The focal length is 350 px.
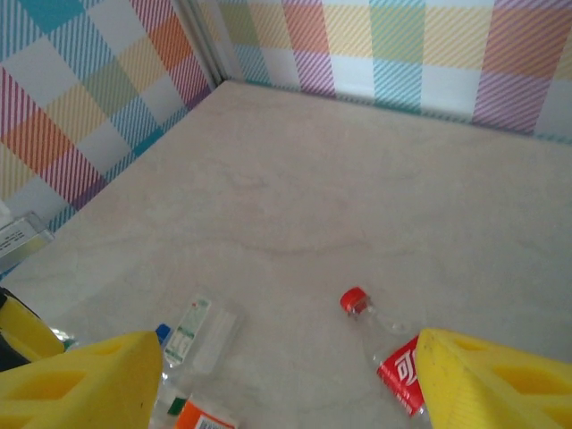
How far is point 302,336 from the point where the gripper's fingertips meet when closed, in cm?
33.9

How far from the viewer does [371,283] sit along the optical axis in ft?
1.418

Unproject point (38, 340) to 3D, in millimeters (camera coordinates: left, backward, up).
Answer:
(195, -279, -101)

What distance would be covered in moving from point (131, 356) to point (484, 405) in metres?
0.072

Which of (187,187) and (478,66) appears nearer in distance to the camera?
(478,66)

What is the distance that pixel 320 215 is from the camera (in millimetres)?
519

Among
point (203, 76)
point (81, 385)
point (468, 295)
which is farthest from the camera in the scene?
point (203, 76)

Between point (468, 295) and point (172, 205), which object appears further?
point (172, 205)

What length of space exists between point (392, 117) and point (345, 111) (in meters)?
0.091

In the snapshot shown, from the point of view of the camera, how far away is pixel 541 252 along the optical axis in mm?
402

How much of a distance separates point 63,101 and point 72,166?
0.418 ft

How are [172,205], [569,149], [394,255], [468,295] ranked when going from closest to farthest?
[468,295] < [394,255] < [569,149] < [172,205]

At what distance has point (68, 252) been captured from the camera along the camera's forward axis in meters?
0.612

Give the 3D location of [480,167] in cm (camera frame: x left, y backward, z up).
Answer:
(-28.4, -49.9, 6.9)

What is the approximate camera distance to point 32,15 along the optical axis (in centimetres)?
57.3

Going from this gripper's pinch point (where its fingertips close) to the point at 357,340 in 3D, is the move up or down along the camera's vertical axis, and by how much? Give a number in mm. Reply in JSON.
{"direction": "down", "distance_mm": 106}

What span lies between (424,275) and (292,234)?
18.6 centimetres

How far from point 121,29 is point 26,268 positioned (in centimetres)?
48.6

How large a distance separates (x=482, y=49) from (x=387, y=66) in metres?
0.150

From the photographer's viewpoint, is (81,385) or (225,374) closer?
(81,385)

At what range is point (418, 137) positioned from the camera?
0.568 m

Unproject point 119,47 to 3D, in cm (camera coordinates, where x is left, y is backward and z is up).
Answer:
(32.5, -69.6, 33.6)

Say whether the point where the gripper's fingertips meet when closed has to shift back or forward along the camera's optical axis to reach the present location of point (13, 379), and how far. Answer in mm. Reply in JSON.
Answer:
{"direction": "back", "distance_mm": 26}

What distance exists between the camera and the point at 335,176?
560 mm

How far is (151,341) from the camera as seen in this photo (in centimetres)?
8.8

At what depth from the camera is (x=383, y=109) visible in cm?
66.5

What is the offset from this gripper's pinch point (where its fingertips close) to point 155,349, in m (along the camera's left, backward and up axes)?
(0.034, 0.002, 0.000)
